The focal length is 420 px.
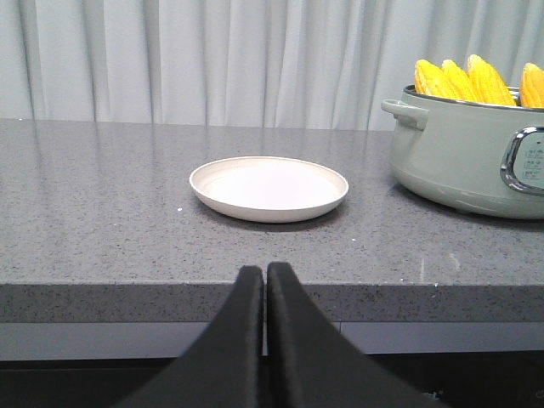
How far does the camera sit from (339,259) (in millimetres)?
399

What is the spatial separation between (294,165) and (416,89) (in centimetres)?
19.7

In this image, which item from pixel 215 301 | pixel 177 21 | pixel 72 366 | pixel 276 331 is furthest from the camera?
pixel 177 21

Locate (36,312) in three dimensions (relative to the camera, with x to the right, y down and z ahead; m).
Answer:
(-0.188, 0.106, 0.356)

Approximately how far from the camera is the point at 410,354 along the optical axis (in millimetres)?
409

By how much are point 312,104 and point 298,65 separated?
0.09 m

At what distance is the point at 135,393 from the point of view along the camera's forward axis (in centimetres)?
6.2

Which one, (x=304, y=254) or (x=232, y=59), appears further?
(x=232, y=59)

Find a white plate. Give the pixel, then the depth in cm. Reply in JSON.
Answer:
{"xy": [269, 188], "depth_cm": 55.2}

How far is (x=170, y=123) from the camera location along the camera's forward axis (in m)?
0.94

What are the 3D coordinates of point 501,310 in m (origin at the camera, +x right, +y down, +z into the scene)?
(0.215, 0.112, 0.382)

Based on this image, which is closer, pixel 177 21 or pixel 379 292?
pixel 379 292

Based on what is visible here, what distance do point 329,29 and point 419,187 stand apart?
0.51 m

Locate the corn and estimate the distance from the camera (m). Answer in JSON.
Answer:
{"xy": [467, 81], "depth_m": 0.595}

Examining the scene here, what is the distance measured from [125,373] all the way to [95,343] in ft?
0.14

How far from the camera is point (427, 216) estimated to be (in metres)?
0.51

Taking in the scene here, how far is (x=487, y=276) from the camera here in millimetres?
382

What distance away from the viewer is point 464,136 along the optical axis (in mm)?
467

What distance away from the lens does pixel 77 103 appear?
0.92m
